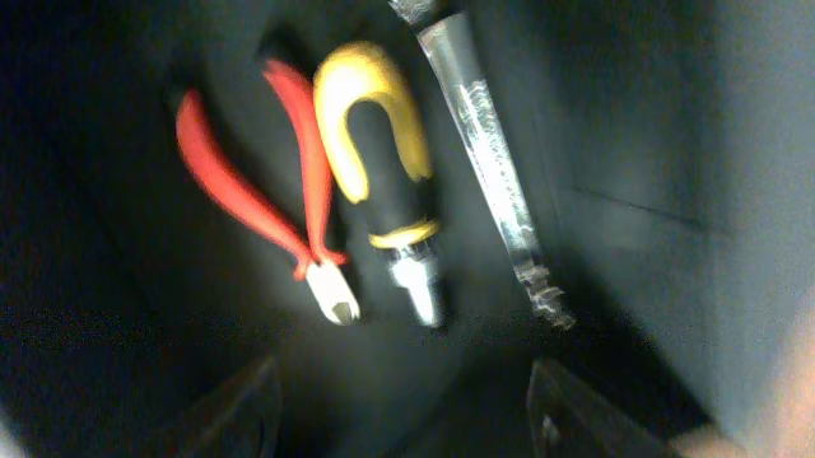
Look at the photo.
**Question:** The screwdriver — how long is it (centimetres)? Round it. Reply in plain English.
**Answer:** I'd put the screwdriver at 11 cm.

